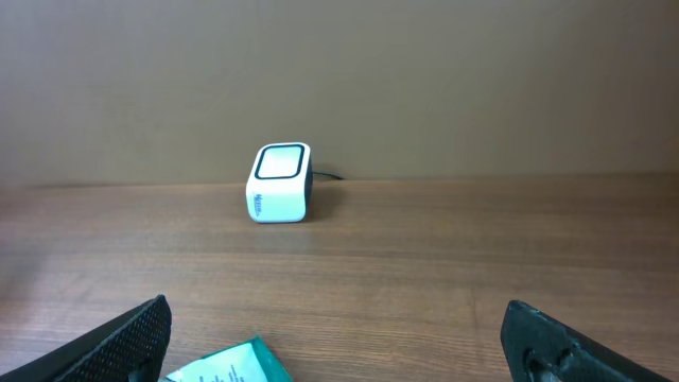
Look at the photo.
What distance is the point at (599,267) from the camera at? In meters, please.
About 0.368 meters from the camera.
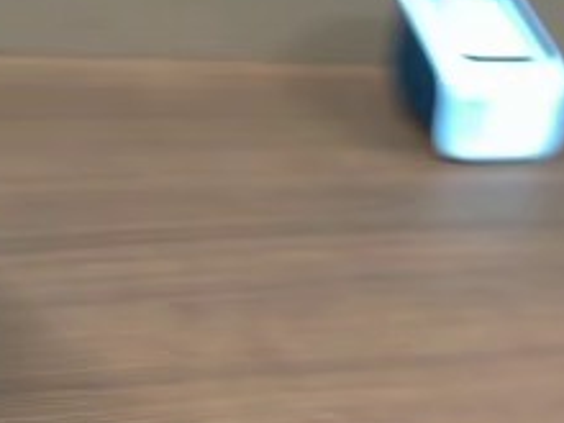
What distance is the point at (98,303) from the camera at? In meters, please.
About 0.388 meters from the camera.
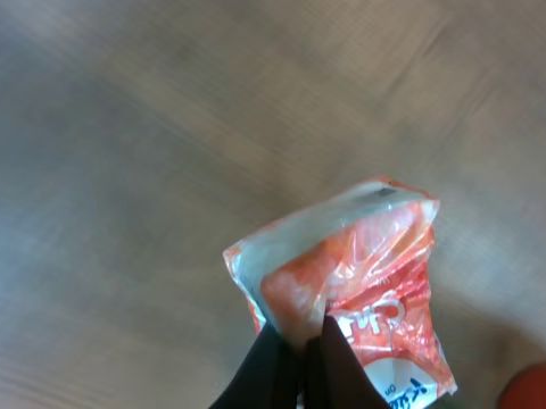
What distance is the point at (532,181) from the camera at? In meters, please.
About 0.176 meters from the camera.
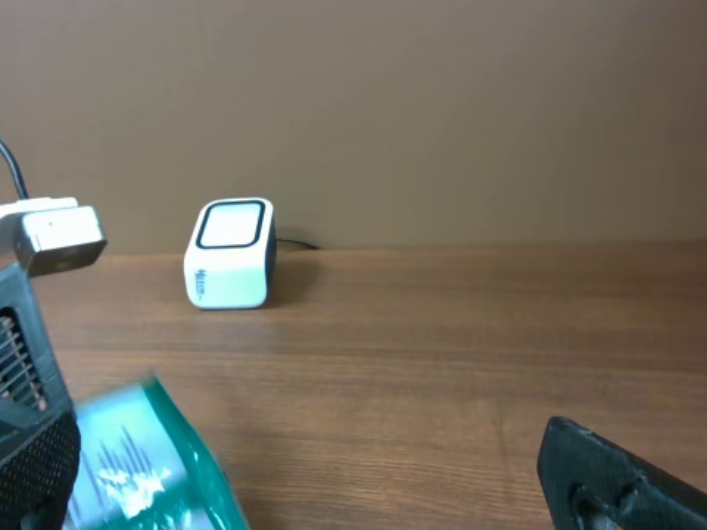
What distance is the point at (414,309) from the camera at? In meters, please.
About 0.493 meters from the camera.
